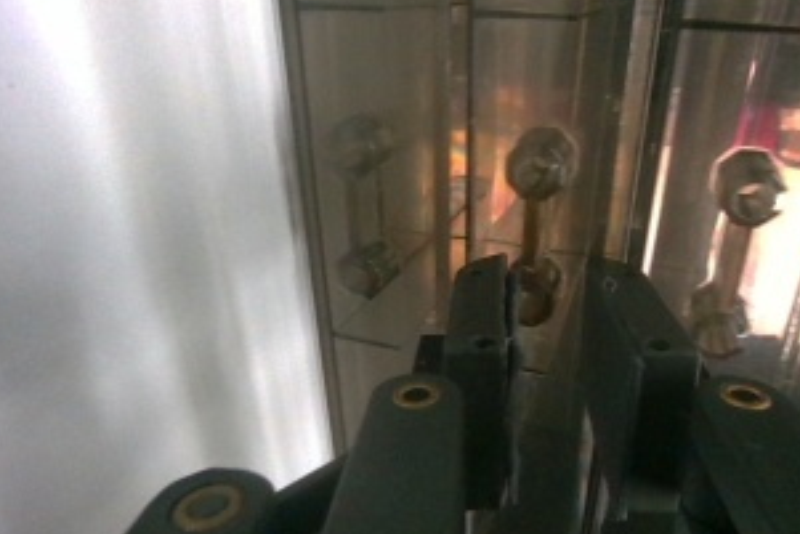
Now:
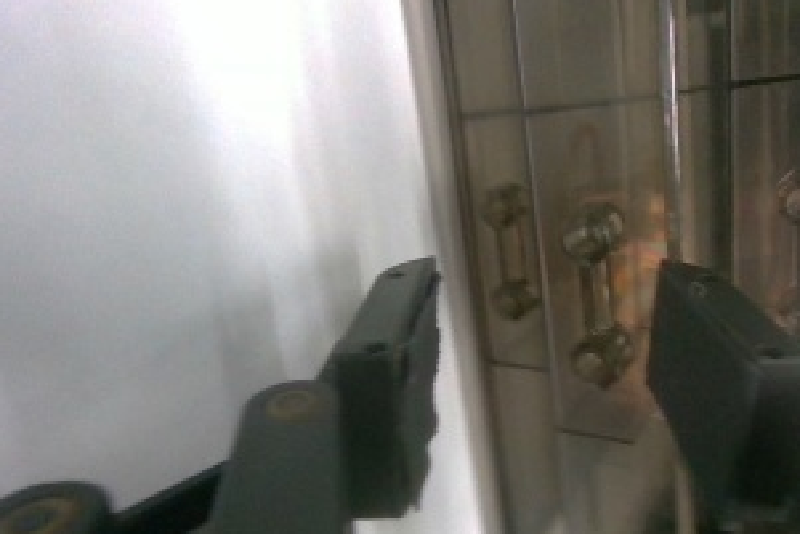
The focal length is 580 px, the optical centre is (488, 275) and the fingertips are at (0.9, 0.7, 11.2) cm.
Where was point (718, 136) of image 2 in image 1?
[655, 90]
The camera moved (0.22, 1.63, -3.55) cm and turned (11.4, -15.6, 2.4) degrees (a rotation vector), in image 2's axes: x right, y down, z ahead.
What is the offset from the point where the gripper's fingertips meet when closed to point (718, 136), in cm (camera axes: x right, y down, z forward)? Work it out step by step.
In image 1: (655, 90)
Lens distortion: small
With the camera's turn undone = (655, 90) rotated by (-11.4, 15.6, -2.4) degrees = (826, 186)
Disparity in x = 826 − 718 = 108 px
Pixels from centre = 826 − 488 = 338 px
Depth = (focal length × move right − pixels from centre × move ahead) / disparity = (580 × 0.22 − 338 × (-3.55)) / 108 = (127.6 − (-1199.9)) / 108 = 1327.5 / 108 = 12.3 cm
Right of the camera = (x − centre x) × depth / focal length = (718 − 488) × 12.3 / 580 = 4.9 cm
Down from the camera = (y − centre y) × depth / focal length = (136 − 275) × 12.3 / 580 = -2.9 cm
From the fingertips = (right, down, depth) − fingertips = (4.9, -2.9, 12.3) − (0.9, 0.7, 11.2) = (4.0, -3.6, 1.1) cm
Would the fingertips close on that exact spot? no
